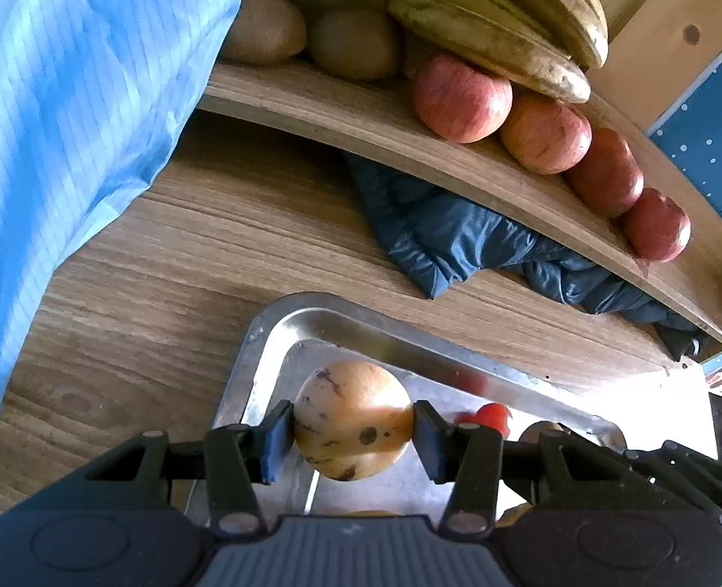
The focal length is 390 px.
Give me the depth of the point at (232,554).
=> 0.049 m.
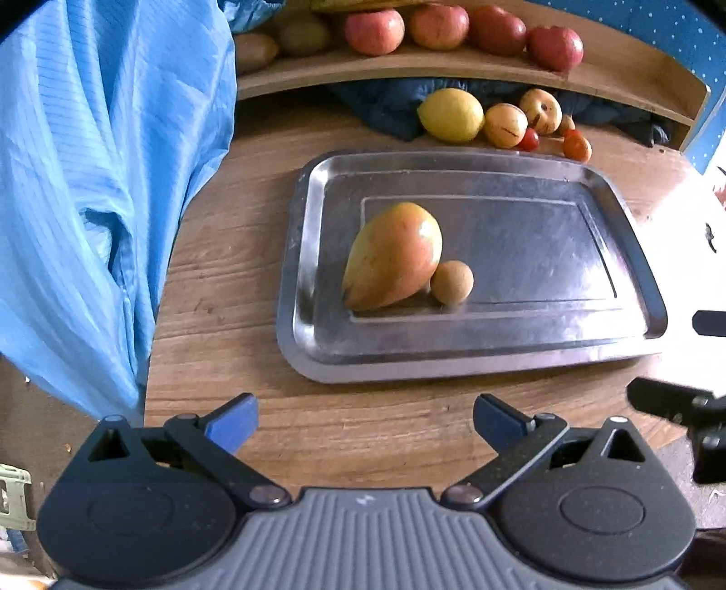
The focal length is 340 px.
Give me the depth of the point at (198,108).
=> 0.216 m.
